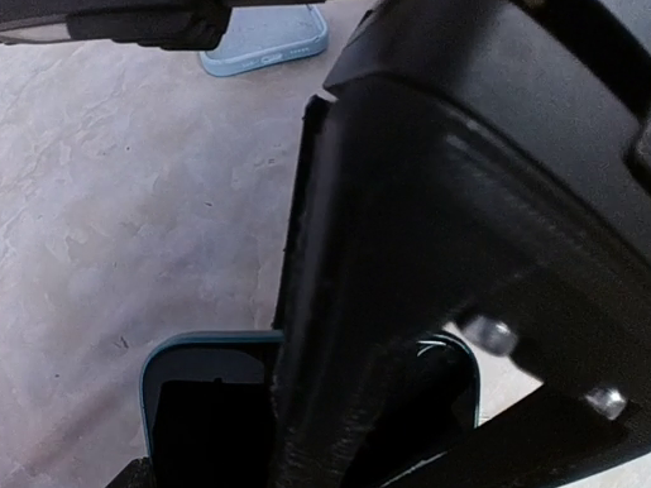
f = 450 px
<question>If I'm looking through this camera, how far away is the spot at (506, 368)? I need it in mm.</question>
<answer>174 millimetres</answer>
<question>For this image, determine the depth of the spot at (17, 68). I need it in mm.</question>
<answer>247 millimetres</answer>
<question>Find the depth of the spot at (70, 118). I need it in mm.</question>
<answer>226 millimetres</answer>
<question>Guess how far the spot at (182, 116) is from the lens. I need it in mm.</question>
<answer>224 millimetres</answer>
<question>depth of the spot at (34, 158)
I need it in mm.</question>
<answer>214 millimetres</answer>
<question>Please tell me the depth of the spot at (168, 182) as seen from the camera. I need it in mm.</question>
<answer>207 millimetres</answer>
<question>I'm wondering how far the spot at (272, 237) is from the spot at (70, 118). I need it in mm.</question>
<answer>148 millimetres</answer>
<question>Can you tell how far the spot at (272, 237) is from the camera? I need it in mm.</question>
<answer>196 millimetres</answer>
